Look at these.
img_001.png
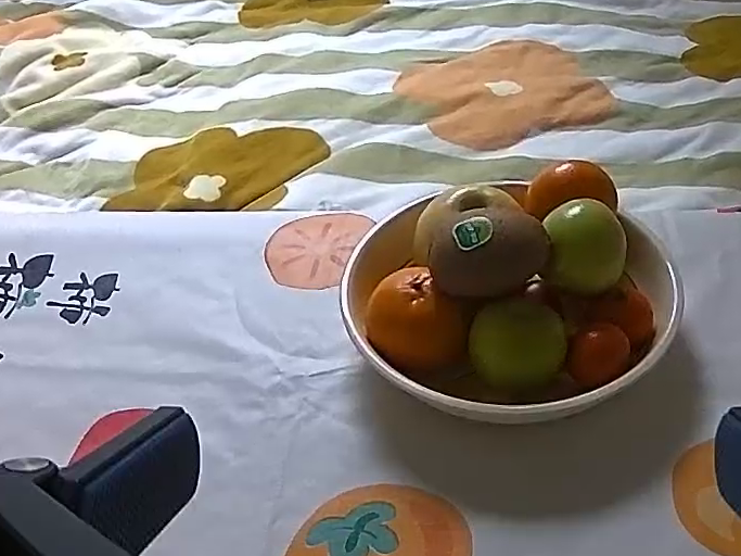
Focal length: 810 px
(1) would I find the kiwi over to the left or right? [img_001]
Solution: right
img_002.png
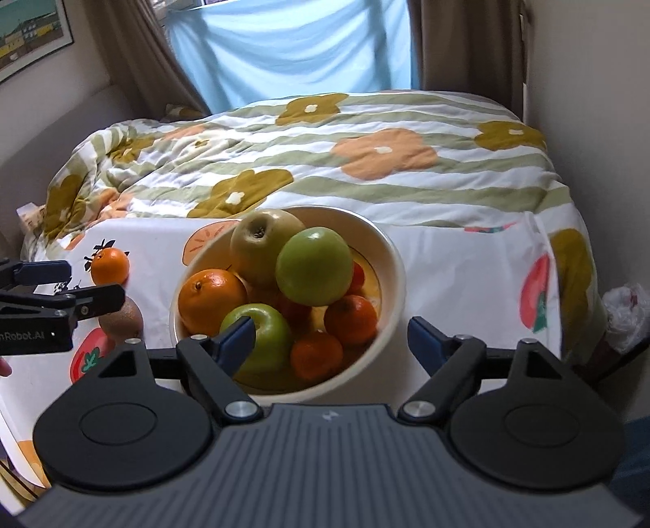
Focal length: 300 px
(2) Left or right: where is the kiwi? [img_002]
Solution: left
